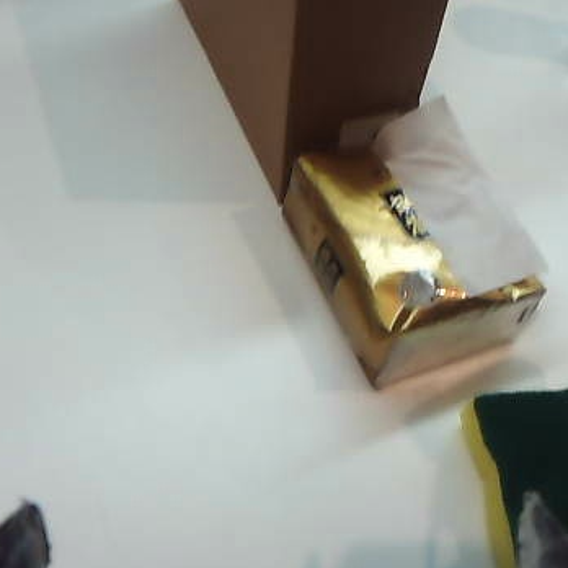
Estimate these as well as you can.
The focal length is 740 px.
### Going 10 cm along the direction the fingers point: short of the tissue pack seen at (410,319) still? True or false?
true

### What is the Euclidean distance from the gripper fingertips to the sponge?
31 cm

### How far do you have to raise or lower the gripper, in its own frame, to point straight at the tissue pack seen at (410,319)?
down by 14 cm

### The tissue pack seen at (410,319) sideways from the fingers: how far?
right by 4 cm

